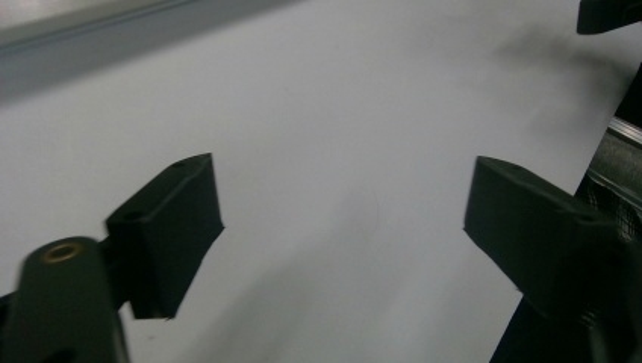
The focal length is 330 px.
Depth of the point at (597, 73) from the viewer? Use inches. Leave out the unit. 11.6
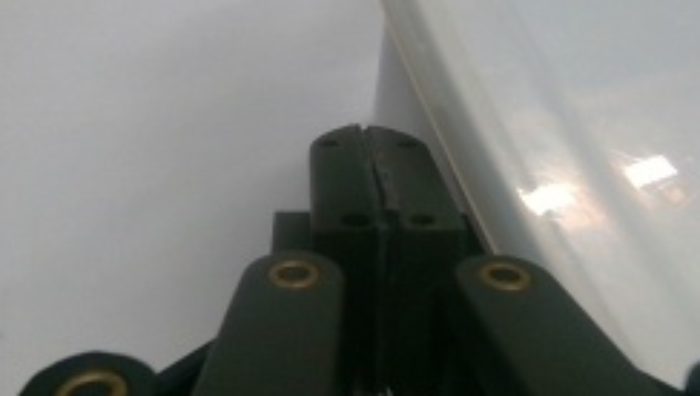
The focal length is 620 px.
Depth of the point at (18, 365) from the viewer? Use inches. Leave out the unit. 4.8
